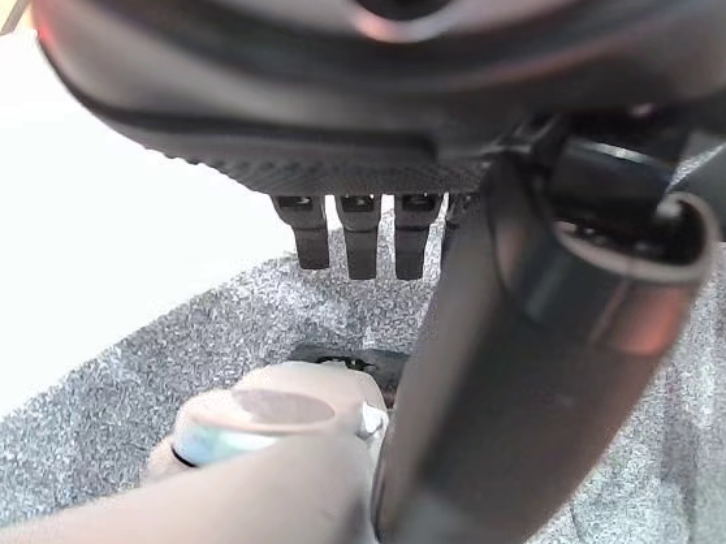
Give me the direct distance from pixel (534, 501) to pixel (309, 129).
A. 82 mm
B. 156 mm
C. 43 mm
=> A.
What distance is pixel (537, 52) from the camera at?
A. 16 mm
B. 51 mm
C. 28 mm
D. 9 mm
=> B.
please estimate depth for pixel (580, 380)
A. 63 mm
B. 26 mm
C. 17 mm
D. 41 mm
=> A.
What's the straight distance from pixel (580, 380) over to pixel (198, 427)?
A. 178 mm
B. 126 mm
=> A.
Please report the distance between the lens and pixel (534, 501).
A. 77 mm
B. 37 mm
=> A.
